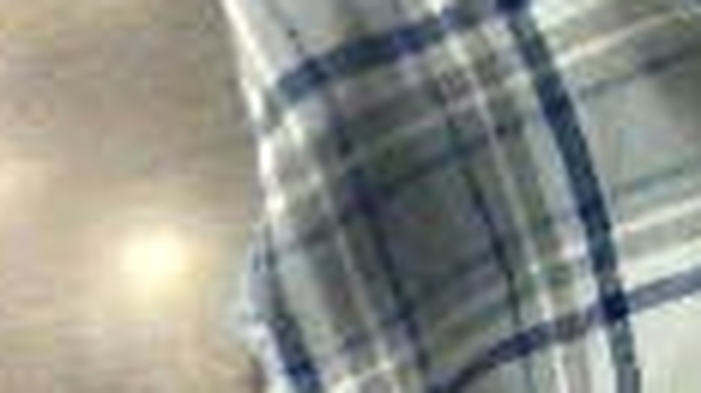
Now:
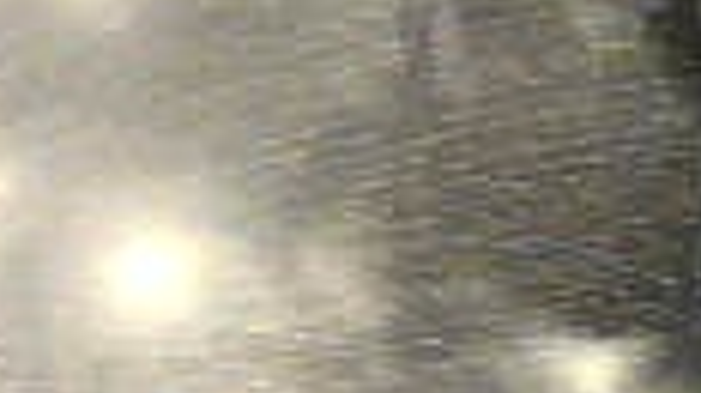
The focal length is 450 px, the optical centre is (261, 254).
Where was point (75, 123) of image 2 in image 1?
[106, 118]
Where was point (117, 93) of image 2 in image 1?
[147, 89]
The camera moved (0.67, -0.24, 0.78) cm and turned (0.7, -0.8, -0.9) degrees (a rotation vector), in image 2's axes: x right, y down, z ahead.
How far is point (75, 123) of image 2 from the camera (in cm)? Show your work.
In image 1: (106, 118)
Lens distortion: too large to triangulate
Depth by eye ≈ 9.4 cm
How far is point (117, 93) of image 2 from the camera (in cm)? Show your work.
In image 1: (147, 89)
Lens distortion: too large to triangulate
Depth by eye ≈ 9.0 cm
